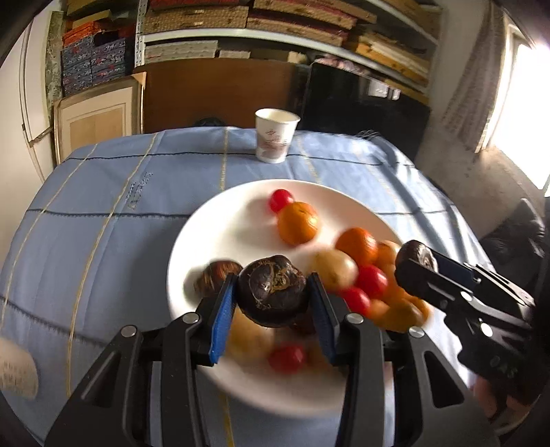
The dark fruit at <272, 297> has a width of 0.035 meters.
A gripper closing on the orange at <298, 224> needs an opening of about 0.044 meters.
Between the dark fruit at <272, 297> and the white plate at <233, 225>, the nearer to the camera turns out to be the dark fruit.
